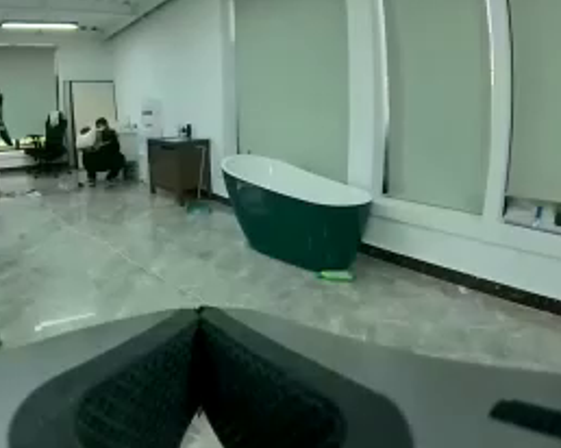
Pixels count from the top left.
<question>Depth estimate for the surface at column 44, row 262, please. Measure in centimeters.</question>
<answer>216.1 cm</answer>
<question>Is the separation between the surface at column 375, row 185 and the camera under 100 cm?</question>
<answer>Nope</answer>
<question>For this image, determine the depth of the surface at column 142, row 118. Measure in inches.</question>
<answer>178.9 in</answer>
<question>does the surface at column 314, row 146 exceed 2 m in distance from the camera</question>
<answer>Yep</answer>
